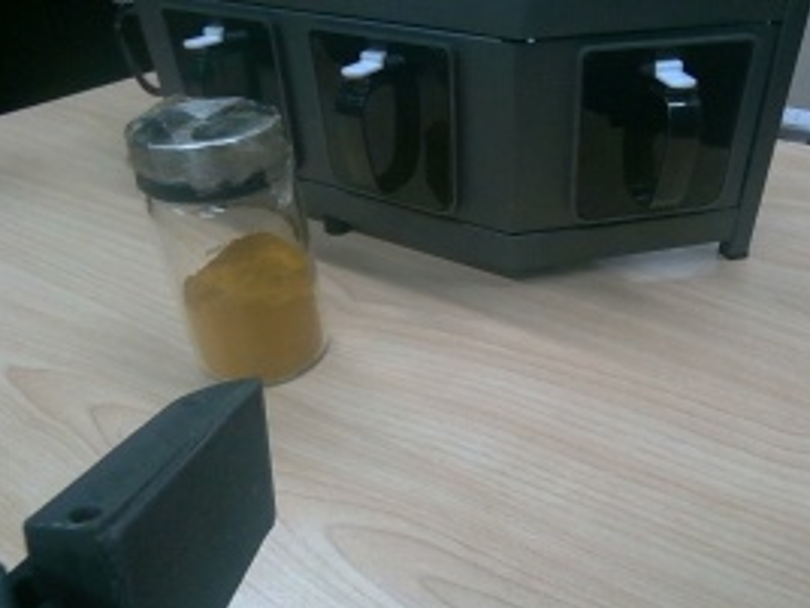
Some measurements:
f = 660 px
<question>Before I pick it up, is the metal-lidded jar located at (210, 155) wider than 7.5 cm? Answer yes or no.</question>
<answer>no</answer>
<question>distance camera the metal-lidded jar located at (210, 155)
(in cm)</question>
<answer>Somewhere near 22.5 cm.</answer>
